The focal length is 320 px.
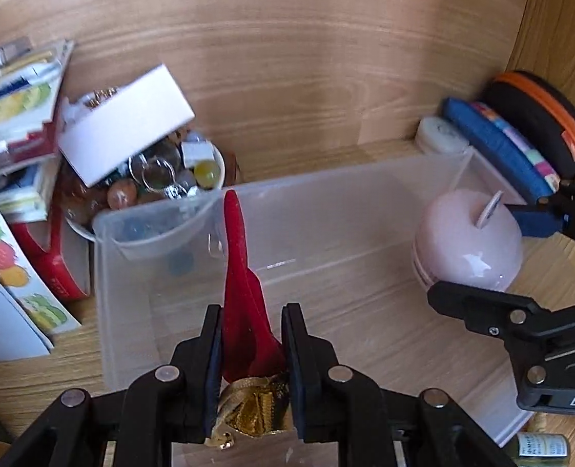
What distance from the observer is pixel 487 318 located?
12.3cm

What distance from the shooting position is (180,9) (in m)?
0.157

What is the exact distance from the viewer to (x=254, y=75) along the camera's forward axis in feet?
0.713

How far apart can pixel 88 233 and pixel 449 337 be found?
0.241m

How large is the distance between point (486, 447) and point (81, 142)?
0.642 ft

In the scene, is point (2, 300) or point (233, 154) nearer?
point (2, 300)

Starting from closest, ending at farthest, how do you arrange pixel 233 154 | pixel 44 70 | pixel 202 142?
1. pixel 44 70
2. pixel 202 142
3. pixel 233 154

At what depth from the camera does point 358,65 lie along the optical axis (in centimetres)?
24.5

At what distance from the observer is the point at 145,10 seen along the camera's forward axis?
14.7cm

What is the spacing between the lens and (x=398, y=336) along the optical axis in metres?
0.191

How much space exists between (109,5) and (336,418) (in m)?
0.230

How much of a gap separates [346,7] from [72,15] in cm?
19.7

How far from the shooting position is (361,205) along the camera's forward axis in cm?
19.3

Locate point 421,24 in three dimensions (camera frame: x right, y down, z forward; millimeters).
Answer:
(131, -195, 232)

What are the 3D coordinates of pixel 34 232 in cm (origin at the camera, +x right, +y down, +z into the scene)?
(-12.1, -0.1, 11.6)

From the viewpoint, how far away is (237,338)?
4.46 inches

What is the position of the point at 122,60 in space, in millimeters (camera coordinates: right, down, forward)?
(-105, -115, 164)

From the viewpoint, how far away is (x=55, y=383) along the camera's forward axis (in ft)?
0.445

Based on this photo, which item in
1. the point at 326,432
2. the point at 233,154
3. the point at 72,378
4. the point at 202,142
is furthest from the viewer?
the point at 233,154

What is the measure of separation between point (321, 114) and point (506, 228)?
0.188 metres

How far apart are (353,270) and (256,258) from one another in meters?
0.069

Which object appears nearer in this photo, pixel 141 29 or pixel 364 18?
pixel 141 29

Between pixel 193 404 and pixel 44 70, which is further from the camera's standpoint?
pixel 44 70
